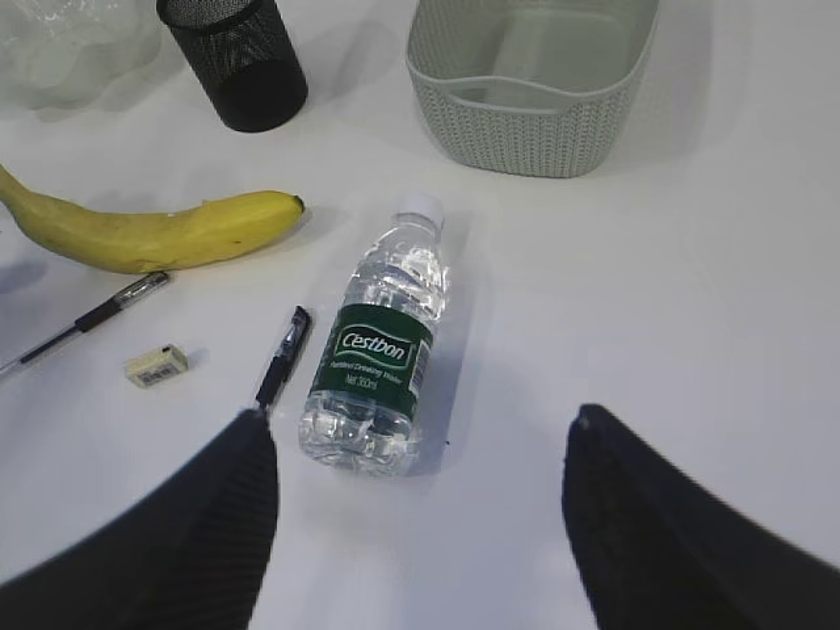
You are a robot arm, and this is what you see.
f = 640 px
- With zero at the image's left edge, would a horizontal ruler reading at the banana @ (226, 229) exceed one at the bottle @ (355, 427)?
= no
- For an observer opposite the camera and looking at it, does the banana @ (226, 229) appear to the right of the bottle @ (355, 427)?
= yes
